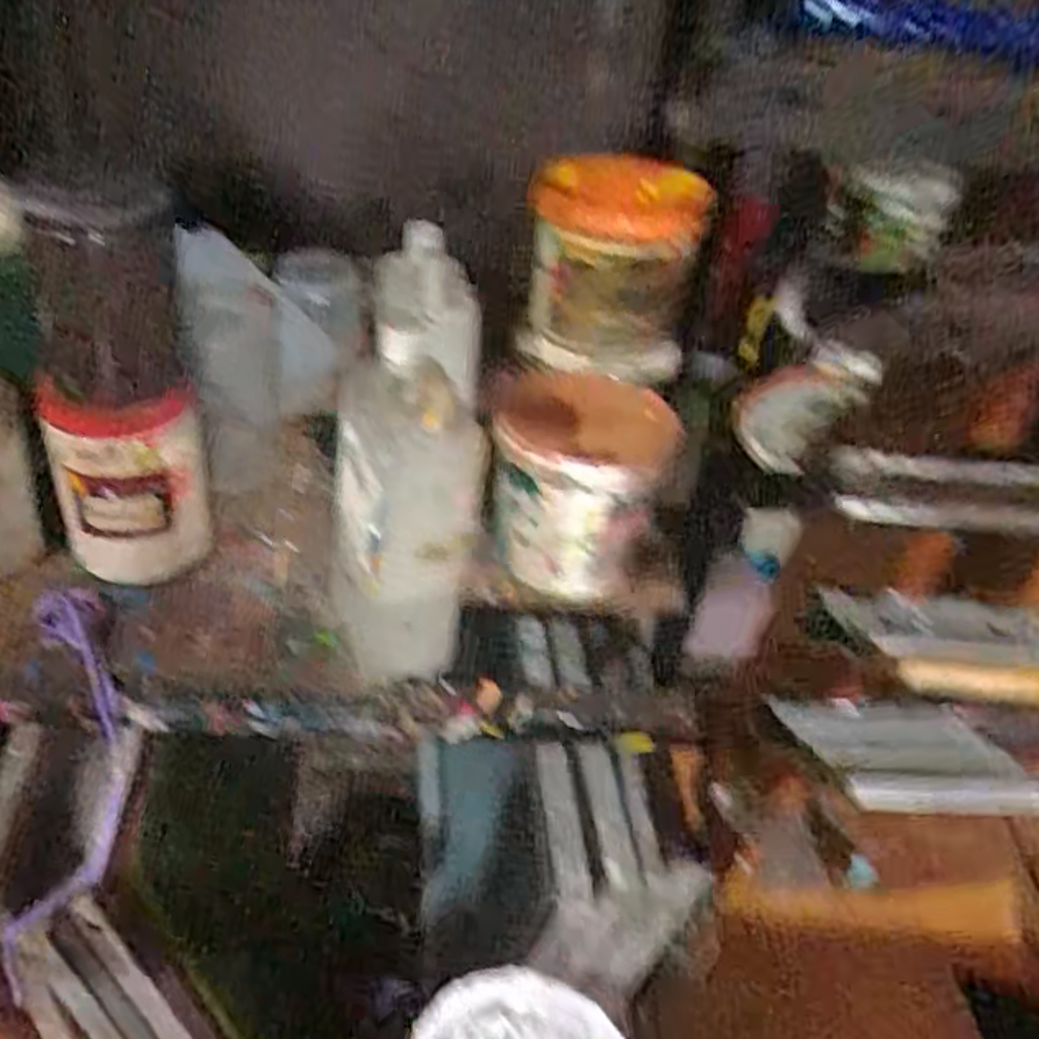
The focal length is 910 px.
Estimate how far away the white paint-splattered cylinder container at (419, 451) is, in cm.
58.3
